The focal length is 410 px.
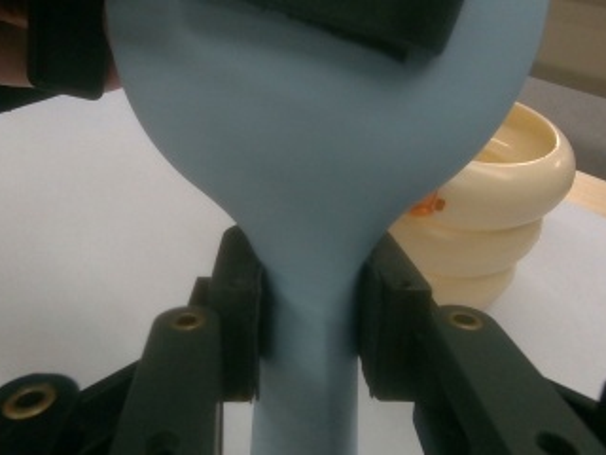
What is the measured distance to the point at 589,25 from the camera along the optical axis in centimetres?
131.0

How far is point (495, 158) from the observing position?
0.789ft

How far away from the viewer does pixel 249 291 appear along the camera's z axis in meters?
0.073

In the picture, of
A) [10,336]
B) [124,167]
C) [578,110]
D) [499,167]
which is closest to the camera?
[499,167]

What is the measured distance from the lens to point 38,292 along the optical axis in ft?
0.765

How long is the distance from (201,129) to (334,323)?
0.045 m

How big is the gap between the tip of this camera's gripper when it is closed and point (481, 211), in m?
0.111

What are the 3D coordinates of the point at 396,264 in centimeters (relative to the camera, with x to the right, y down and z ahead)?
(1.8, 0.7, 8.4)

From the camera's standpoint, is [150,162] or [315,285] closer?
[315,285]

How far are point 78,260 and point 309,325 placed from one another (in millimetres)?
226

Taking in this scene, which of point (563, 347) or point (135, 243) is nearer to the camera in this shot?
point (563, 347)

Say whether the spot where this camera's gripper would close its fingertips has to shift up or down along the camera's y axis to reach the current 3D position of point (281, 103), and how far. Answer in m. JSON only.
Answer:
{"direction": "up", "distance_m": 0.025}

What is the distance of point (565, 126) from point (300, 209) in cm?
227.5

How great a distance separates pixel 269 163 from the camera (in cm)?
6.9

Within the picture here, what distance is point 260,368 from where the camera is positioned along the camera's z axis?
0.084 metres

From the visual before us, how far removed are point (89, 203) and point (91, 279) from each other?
7.8 centimetres

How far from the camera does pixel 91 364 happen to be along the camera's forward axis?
0.204 meters

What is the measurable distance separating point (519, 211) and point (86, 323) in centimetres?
22.9

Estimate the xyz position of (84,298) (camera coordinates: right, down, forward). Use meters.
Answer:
(-0.130, 0.042, 0.233)

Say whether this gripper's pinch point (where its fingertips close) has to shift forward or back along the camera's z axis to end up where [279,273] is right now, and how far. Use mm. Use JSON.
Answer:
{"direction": "back", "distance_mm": 29}

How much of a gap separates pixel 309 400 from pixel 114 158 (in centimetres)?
32.0

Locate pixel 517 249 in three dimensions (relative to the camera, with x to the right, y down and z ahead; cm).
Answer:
(10.7, 1.1, 21.6)

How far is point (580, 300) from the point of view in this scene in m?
0.265

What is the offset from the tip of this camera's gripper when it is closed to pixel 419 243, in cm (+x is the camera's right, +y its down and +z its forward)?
(5.8, 0.1, 9.5)

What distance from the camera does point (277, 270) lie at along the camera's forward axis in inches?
3.29

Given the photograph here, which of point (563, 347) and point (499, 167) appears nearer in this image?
point (499, 167)

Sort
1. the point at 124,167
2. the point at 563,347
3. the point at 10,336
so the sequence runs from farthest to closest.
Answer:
the point at 124,167, the point at 563,347, the point at 10,336
